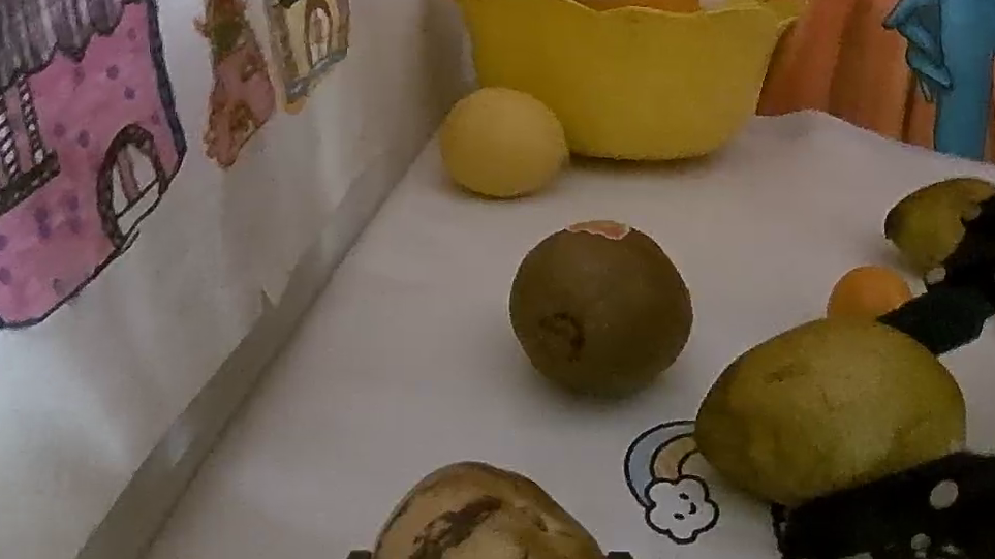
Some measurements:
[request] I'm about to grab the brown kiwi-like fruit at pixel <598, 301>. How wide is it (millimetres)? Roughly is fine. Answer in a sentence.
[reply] To fit around the brown kiwi-like fruit at pixel <598, 301>, the fingers should spread 53 mm.
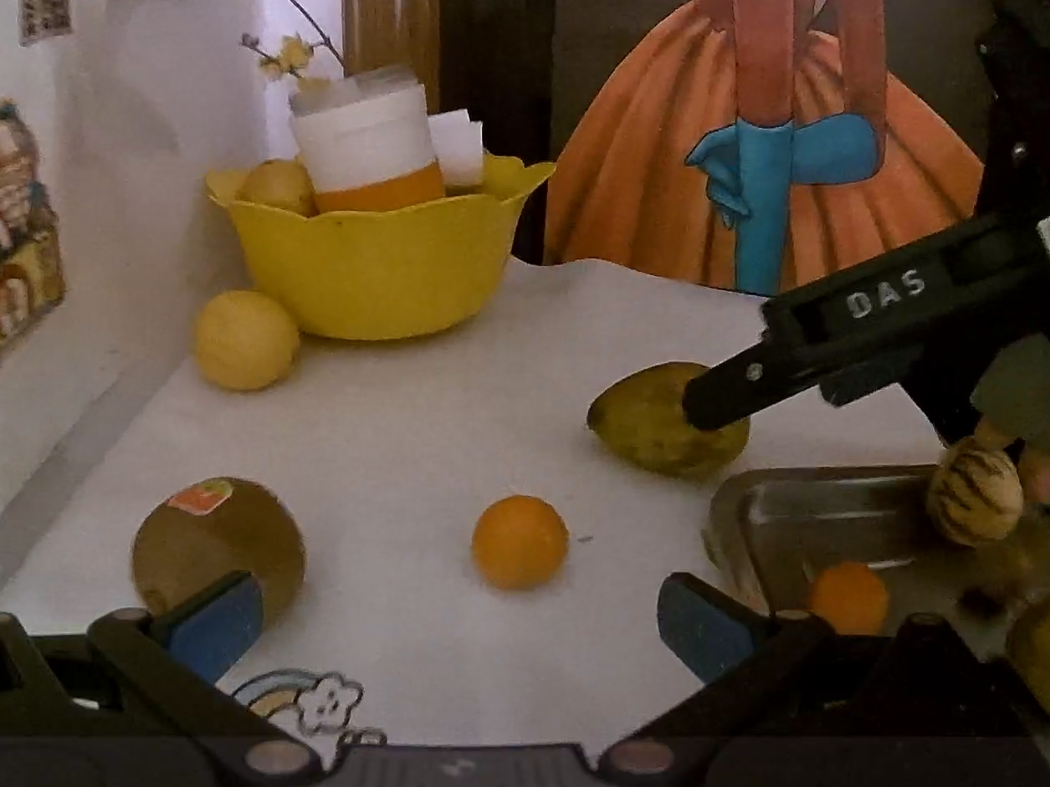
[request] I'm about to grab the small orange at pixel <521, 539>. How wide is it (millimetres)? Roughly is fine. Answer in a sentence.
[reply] To fit around the small orange at pixel <521, 539>, the fingers should spread 35 mm.
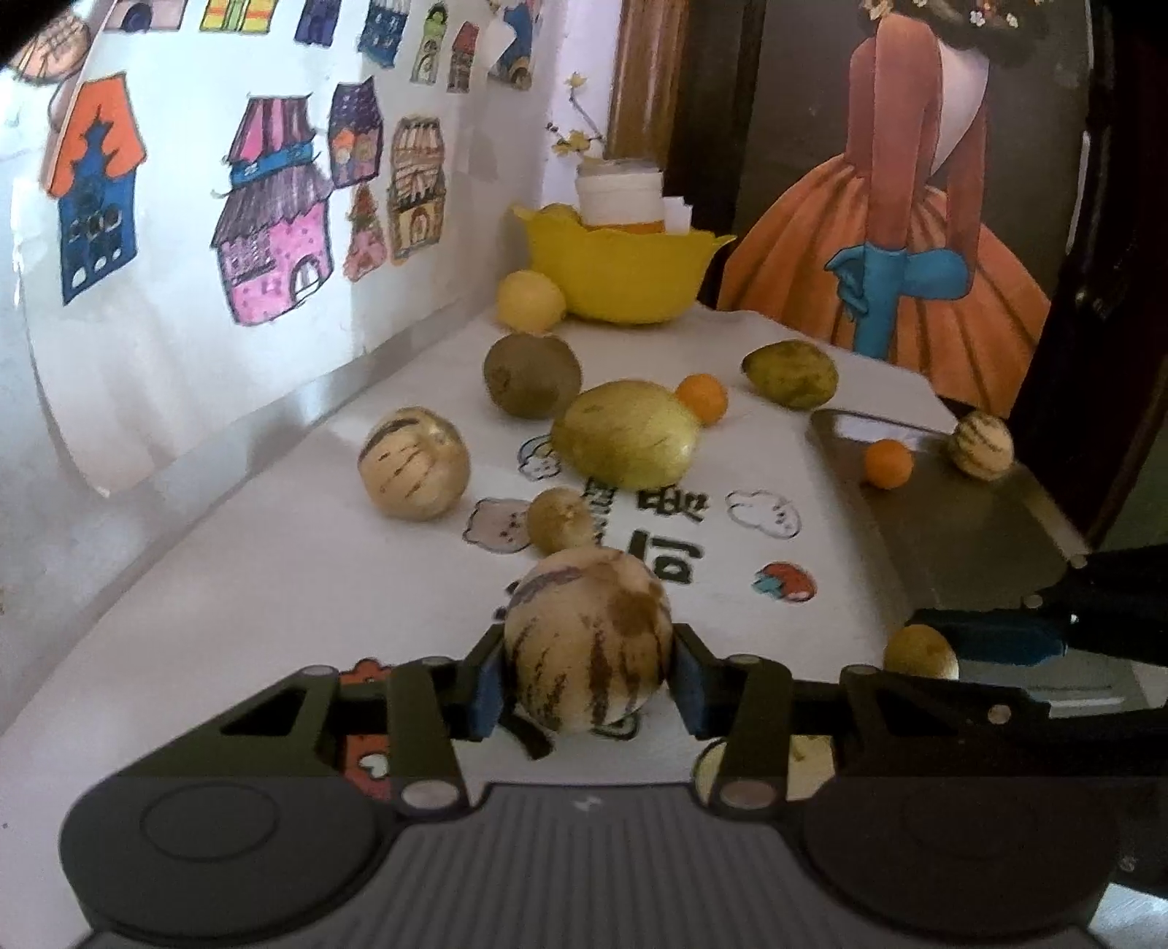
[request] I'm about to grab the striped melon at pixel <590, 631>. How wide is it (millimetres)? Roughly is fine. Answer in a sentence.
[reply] To fit around the striped melon at pixel <590, 631>, the fingers should spread 44 mm.
